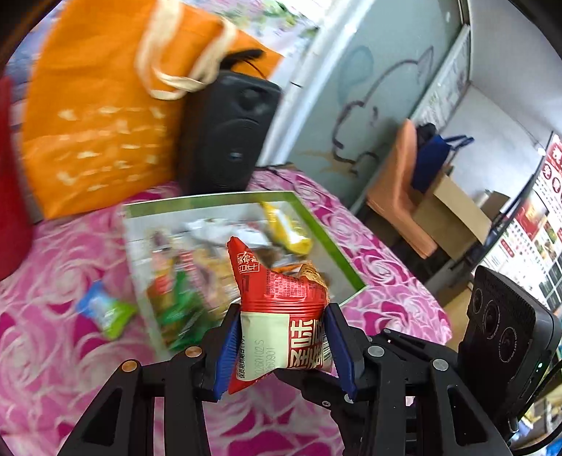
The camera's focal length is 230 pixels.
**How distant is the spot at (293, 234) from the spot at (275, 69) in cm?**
36.3

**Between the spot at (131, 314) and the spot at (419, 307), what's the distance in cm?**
53.4

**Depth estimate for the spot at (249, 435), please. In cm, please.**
15.2

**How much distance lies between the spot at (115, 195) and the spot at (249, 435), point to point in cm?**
37.3

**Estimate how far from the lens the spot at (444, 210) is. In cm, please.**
80.1

